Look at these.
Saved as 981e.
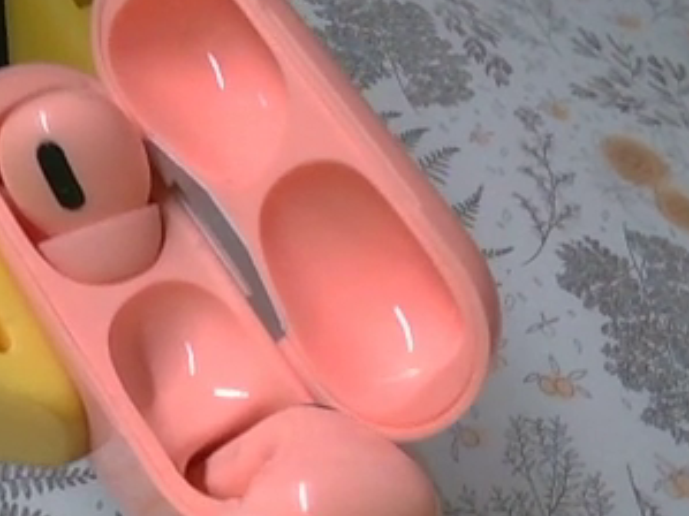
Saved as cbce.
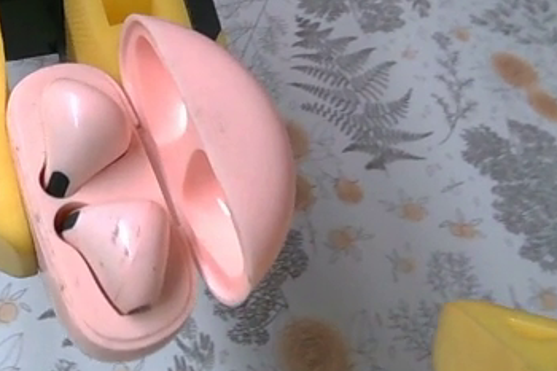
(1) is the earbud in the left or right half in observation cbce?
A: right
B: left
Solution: B
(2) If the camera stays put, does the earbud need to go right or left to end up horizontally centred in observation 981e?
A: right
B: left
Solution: A
